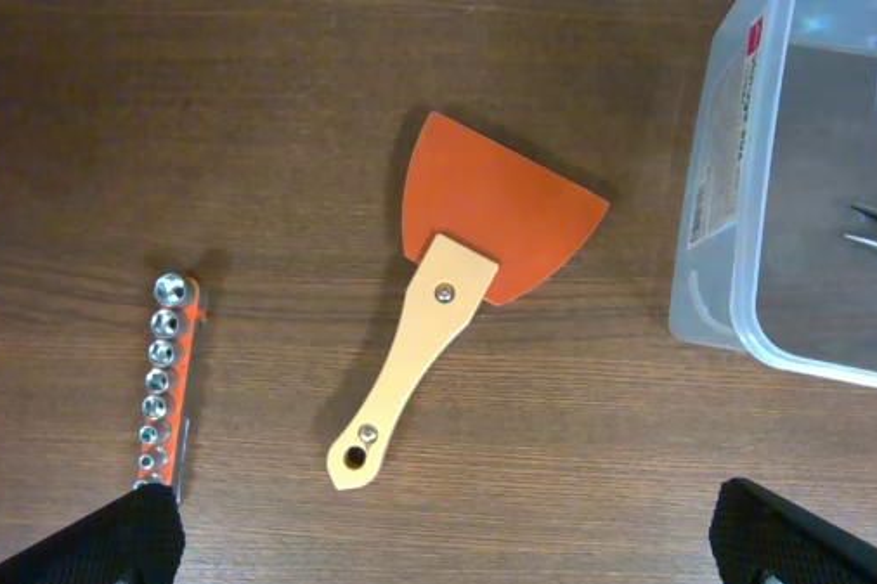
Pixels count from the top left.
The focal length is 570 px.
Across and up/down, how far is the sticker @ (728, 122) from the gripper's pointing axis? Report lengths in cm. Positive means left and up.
(-11, 4)

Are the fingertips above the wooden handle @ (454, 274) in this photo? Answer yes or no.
No

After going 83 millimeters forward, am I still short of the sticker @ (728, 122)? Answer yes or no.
Yes

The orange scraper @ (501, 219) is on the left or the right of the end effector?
right

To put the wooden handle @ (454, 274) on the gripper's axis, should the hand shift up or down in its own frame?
down

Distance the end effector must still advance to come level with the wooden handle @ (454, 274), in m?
0.18

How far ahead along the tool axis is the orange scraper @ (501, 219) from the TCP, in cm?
19

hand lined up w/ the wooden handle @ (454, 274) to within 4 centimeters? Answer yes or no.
Yes

